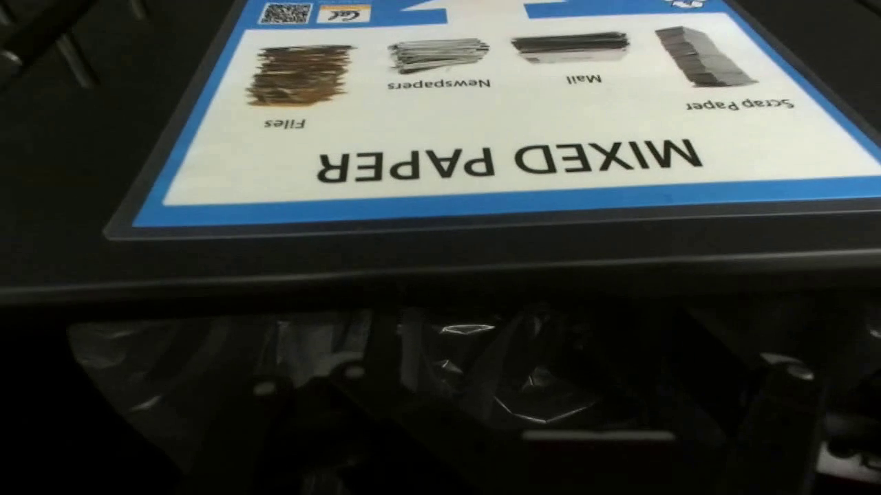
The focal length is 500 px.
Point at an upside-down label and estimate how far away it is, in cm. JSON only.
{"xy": [481, 117], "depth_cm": 21.9}
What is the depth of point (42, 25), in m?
0.215
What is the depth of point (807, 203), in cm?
18.0
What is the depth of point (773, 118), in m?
0.215
